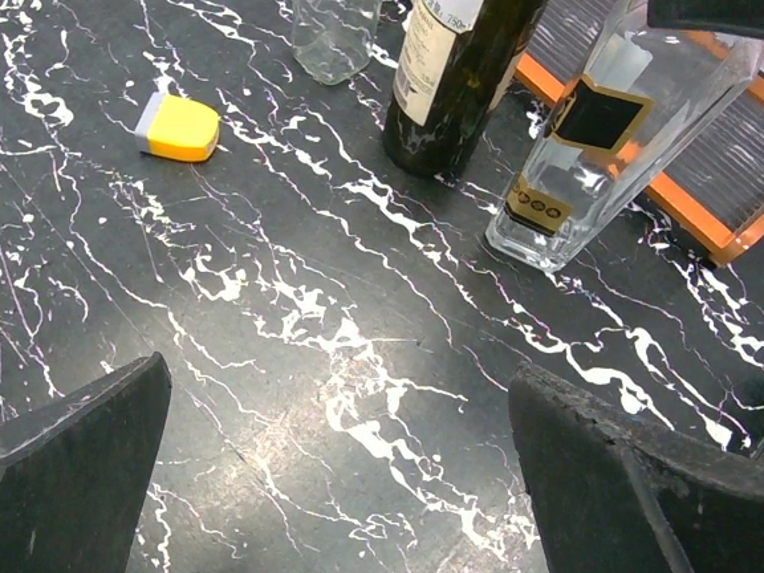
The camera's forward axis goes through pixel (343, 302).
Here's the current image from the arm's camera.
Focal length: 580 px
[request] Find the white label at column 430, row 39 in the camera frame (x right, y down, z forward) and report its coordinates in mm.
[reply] (52, -157, 339)
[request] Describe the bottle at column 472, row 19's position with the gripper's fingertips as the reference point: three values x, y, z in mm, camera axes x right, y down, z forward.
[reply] (73, -174, 164)
